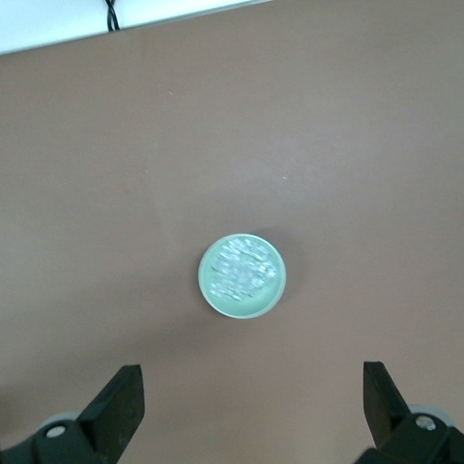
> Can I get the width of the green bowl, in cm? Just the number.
13.9
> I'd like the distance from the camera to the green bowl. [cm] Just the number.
61.4
